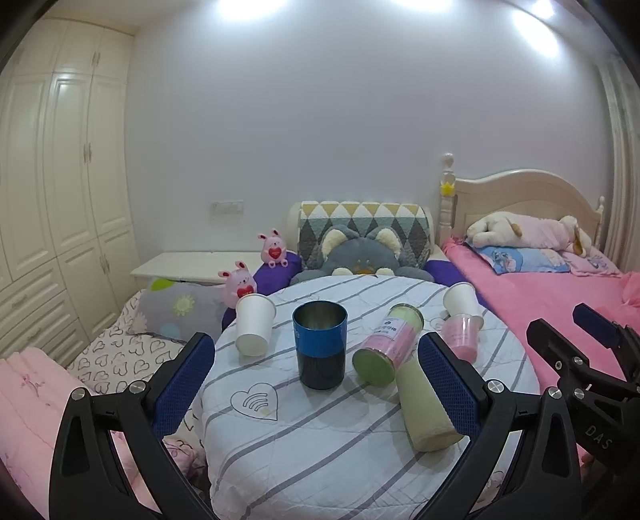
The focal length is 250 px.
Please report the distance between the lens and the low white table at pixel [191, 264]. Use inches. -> about 55.8 inches
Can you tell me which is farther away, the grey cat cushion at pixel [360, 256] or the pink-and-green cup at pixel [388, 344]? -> the grey cat cushion
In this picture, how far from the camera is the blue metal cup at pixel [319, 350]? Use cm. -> about 27.7 centimeters
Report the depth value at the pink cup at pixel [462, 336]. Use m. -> about 0.305 meters
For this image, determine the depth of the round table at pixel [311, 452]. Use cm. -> about 21.4 centimeters
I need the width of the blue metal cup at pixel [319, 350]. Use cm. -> about 6.2 centimeters
